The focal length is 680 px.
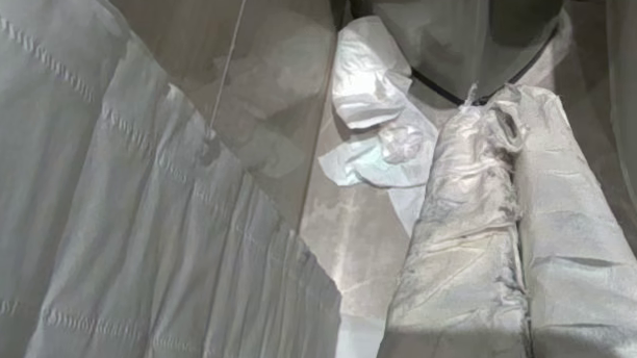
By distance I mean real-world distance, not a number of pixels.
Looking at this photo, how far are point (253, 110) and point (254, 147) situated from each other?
0.107ft

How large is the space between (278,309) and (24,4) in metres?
0.269

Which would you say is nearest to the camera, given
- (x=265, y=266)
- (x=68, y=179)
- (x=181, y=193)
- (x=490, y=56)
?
(x=68, y=179)

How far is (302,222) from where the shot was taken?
2.547 ft

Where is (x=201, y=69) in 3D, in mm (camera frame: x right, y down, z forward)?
(-78, -77, 485)

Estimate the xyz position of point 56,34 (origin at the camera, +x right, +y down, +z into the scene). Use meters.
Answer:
(-0.060, -0.034, 0.171)

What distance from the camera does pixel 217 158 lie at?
27.9 centimetres

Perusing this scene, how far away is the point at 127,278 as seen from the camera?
0.222 meters

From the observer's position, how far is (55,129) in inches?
6.94

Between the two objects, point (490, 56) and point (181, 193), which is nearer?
point (181, 193)

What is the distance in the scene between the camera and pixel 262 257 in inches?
14.05

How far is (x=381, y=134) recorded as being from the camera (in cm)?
76.9

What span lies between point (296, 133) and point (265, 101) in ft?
0.361

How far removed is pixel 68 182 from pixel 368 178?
23.65 inches

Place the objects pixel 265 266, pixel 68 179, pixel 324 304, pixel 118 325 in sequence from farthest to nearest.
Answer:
pixel 324 304, pixel 265 266, pixel 118 325, pixel 68 179

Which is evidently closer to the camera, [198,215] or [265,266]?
[198,215]

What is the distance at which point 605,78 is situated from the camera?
2.600ft

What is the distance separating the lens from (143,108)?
216mm

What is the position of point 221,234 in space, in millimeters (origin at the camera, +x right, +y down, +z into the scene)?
(-39, 22, 296)

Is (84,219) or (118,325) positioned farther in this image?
(118,325)

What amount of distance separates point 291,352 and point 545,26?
51.6 centimetres

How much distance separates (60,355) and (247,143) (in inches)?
15.85

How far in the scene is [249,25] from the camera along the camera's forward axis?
0.560 m
